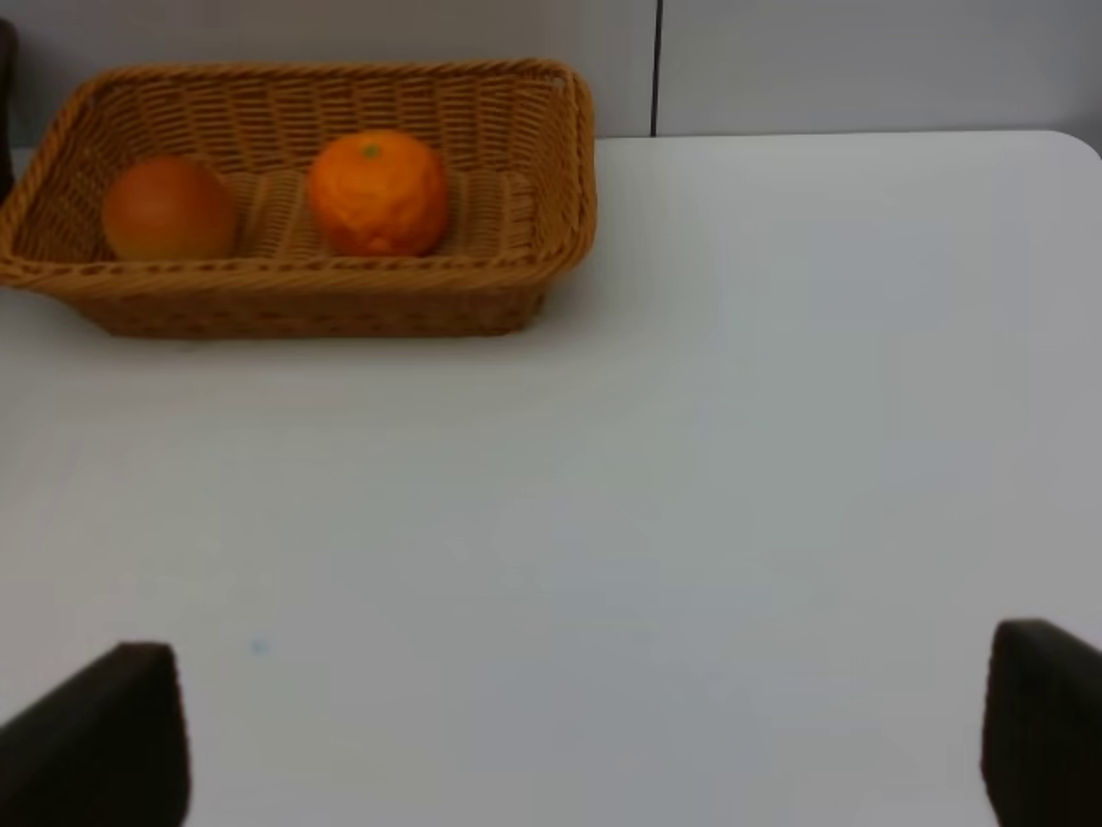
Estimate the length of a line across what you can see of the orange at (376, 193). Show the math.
Real span ≈ 7.3 cm
Edge pixels: (309, 193), (446, 193)
Apparent span = 446 - 309 = 137 px
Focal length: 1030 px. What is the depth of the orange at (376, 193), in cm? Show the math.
Distance from the camera = focal length * real span / apparent span = 1030 * 7.3 / 137 = 54.9 cm
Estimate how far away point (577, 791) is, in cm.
38.3
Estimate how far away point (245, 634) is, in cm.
43.4
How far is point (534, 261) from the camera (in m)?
0.505
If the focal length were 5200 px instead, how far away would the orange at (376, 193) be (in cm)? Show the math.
Distance from the camera = focal length * real span / apparent span = 5200 * 7.3 / 137 = 277.1 cm
